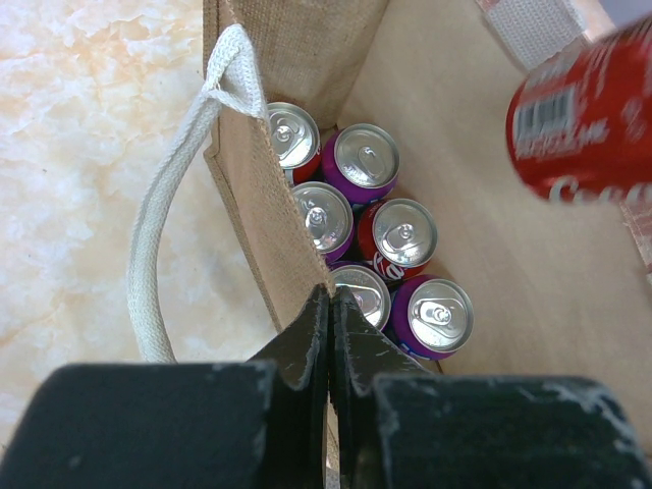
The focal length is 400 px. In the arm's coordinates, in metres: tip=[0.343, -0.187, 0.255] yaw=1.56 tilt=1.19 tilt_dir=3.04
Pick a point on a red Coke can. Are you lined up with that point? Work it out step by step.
Red Coke can: pixel (581, 111)
Where the gripper would land if lowered straight down: (284, 340)
Offset right in the picture ≈ 0.078 m
Offset up in the picture ≈ 0.060 m
Picture right, in the arm's axes = (cos(yaw), sin(yaw)) = (cos(1.56), sin(1.56)) = (0.011, 1.000)
Picture up, in the arm's axes = (-sin(yaw), cos(yaw)) = (-1.000, 0.011)
Move = offset right × picture right + offset up × picture up = 0.078 × (0.011, 1.000) + 0.060 × (-1.000, 0.011) = (-0.059, 0.079) m
Goal = tip + move = (0.343, -0.187) + (-0.059, 0.079) = (0.284, -0.108) m
Length of the move = √((-0.059)² + 0.079²) = 0.099 m
Lined up (within 0.02 m)? 0.099 ≥ 0.02, so no
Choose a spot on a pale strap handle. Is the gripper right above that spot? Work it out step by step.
Pale strap handle: pixel (231, 86)
Where the gripper would land if lowered straight down: (284, 340)
Offset right in the picture ≈ -0.042 m
Offset up in the picture ≈ 0.066 m
Picture right, in the arm's axes = (cos(yaw), sin(yaw)) = (cos(1.56), sin(1.56)) = (0.011, 1.000)
Picture up, in the arm's axes = (-sin(yaw), cos(yaw)) = (-1.000, 0.011)
Move = offset right × picture right + offset up × picture up = -0.042 × (0.011, 1.000) + 0.066 × (-1.000, 0.011) = (-0.066, -0.041) m
Goal = tip + move = (0.343, -0.187) + (-0.066, -0.041) = (0.277, -0.228) m
Length of the move = √((-0.066)² + (-0.041)²) = 0.078 m
Lined up (within 0.02 m)? 0.078 ≥ 0.02, so no
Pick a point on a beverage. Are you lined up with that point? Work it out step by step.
Beverage: pixel (397, 229)
Where the gripper would land if lowered straight down: (284, 340)
Offset right in the picture ≈ 0.071 m
Offset up in the picture ≈ 0.073 m
Picture right, in the arm's axes = (cos(yaw), sin(yaw)) = (cos(1.56), sin(1.56)) = (0.011, 1.000)
Picture up, in the arm's axes = (-sin(yaw), cos(yaw)) = (-1.000, 0.011)
Move = offset right × picture right + offset up × picture up = 0.071 × (0.011, 1.000) + 0.073 × (-1.000, 0.011) = (-0.072, 0.072) m
Goal = tip + move = (0.343, -0.187) + (-0.072, 0.072) = (0.271, -0.115) m
Length of the move = √((-0.072)² + 0.072²) = 0.102 m
Lined up (within 0.02 m)? 0.102 ≥ 0.02, so no
